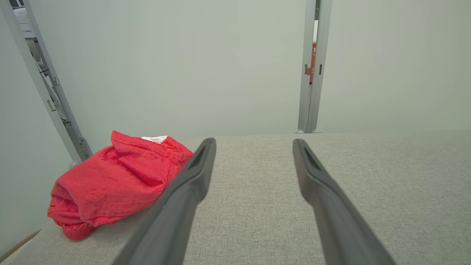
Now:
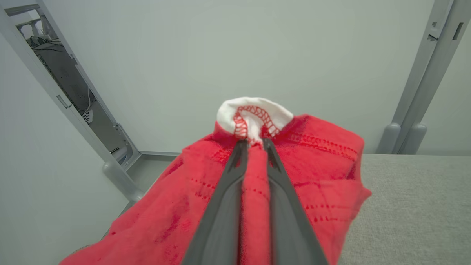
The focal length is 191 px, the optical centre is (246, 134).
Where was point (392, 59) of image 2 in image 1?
[287, 87]
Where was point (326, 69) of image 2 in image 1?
[249, 93]
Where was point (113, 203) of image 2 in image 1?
hidden
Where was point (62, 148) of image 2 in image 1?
[43, 142]
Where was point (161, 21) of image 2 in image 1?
[136, 58]
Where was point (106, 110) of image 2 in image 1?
[75, 126]
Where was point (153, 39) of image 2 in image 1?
[128, 70]
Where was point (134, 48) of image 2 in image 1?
[112, 75]
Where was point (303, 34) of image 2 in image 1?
[232, 71]
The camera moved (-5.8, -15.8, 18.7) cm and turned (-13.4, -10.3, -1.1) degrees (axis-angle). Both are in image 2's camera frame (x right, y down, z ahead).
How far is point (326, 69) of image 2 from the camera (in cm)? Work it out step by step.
Match in image 1: (249, 93)
Lens distortion: small
With the camera's turn undone = (249, 93) rotated by (13.4, 10.3, 1.1) degrees = (287, 42)
Disparity in x = 287 - 326 = -39 px
Pixels from centre = 287 - 246 = 41 px
Depth = (focal length × move right - pixels from centre × move ahead) / disparity = (191 × (-5.8) - 41 × 18.7) / (-39) = (-1107.8 - 766.7) / (-39) = -1874.5 / (-39) = 48.1 cm
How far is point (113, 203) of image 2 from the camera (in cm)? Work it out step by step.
Match in image 1: hidden, so can't triangulate
Depth ≈ 57.1 cm
